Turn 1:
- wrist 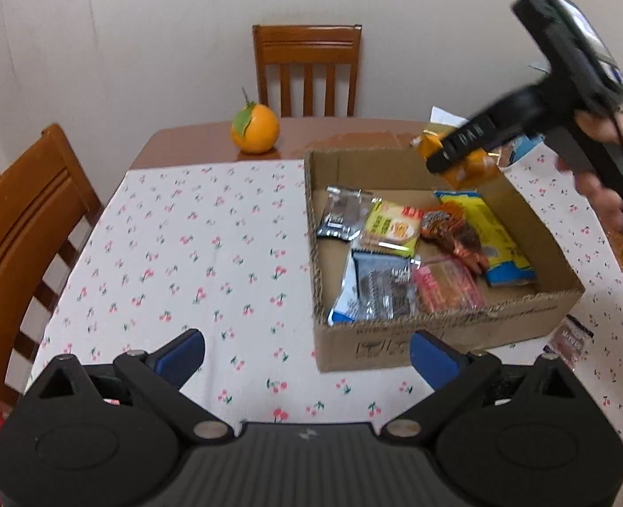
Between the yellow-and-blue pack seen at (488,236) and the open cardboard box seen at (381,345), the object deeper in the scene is the yellow-and-blue pack.
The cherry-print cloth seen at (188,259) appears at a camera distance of 351 mm.
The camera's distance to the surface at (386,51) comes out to 1068 mm.
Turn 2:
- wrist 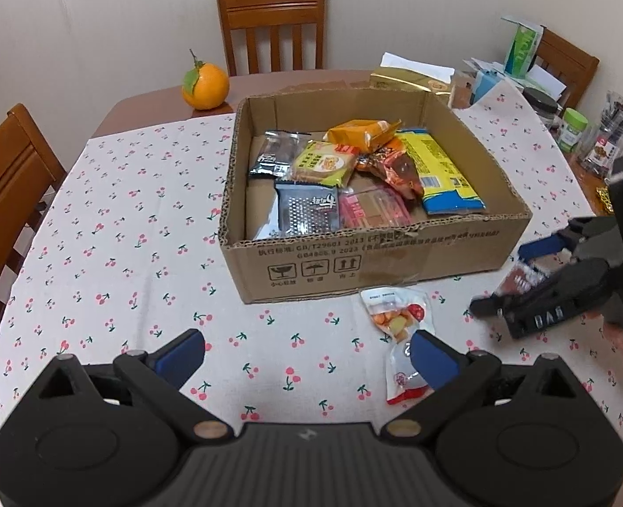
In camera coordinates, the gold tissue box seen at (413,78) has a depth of 445 mm.
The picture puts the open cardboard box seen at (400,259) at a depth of 246 mm.
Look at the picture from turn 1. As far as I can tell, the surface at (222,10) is 916 mm from the camera.
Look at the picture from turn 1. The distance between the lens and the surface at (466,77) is 1129 mm.
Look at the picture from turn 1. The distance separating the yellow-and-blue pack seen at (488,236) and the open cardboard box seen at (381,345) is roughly 202 mm.
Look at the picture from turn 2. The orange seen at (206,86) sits 452 mm from the camera.
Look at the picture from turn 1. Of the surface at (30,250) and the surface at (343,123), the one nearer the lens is the surface at (30,250).
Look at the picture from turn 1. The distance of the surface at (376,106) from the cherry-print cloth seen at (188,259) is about 1153 mm.
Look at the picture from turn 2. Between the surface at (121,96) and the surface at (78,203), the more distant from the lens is the surface at (121,96).
